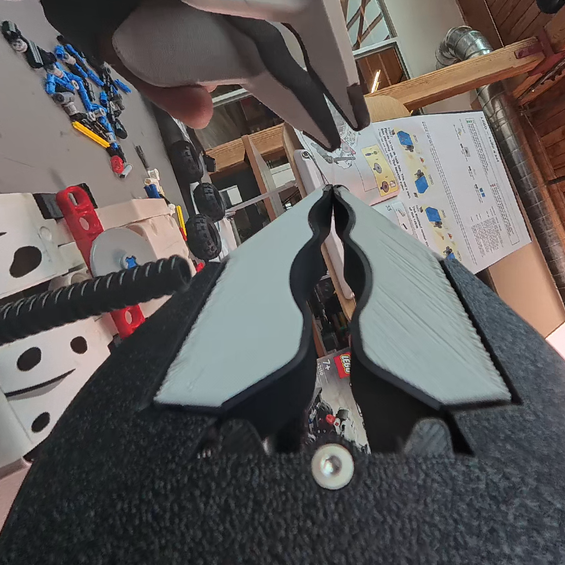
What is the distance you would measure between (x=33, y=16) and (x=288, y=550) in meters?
0.38

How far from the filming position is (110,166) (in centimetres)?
32.5

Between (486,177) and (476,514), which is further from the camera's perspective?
(486,177)

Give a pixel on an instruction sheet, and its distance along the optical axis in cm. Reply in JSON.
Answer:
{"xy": [435, 177], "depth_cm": 56.9}

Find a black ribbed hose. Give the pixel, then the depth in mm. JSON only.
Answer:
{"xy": [36, 311], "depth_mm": 79}

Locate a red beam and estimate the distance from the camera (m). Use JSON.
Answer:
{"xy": [84, 224], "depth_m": 0.126}

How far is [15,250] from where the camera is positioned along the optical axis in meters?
0.10

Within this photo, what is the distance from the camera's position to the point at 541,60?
2305mm

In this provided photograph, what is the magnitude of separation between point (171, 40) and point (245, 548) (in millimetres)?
133

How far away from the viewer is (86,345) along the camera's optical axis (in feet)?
0.38

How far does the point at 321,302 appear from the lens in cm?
246.8

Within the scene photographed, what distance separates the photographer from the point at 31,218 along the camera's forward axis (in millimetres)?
109

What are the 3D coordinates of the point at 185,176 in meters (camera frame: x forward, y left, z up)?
(0.482, 0.119, 0.140)

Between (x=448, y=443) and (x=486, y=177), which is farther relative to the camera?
(x=486, y=177)

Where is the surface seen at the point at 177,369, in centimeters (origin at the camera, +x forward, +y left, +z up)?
(7.6, 1.8, -1.5)

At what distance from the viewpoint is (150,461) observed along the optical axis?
0.06 metres

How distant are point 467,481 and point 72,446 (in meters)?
0.06

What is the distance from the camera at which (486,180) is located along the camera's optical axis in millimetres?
631
